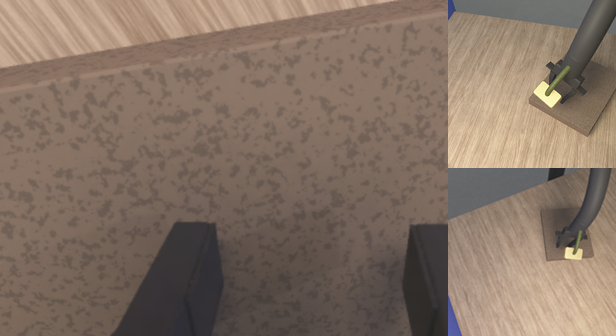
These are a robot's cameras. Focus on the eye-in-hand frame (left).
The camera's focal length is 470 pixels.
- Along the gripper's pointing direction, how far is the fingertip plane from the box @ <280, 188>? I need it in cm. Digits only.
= 1.5
